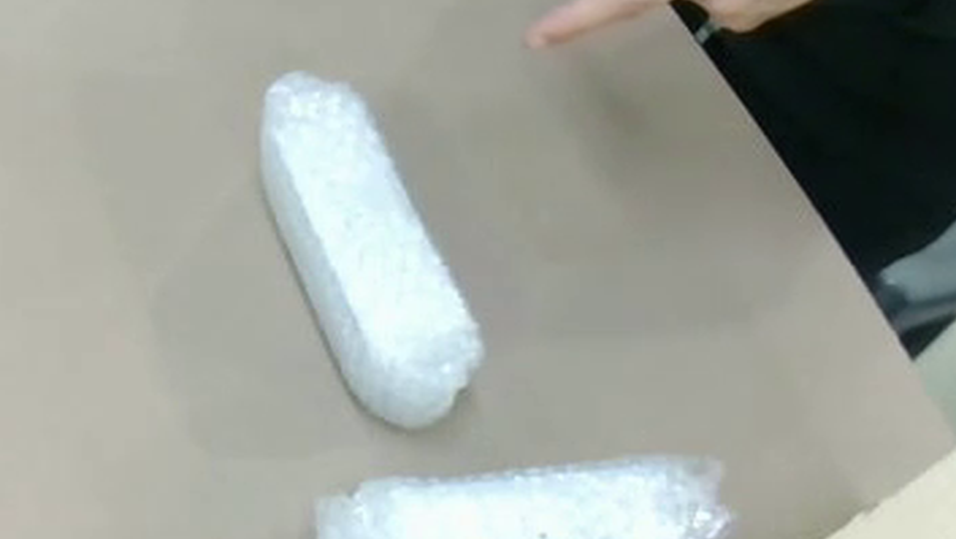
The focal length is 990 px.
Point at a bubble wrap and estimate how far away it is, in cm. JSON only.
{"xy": [385, 296], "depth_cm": 43.3}
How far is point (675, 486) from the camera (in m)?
0.410
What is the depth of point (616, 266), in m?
0.540
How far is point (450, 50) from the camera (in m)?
0.587
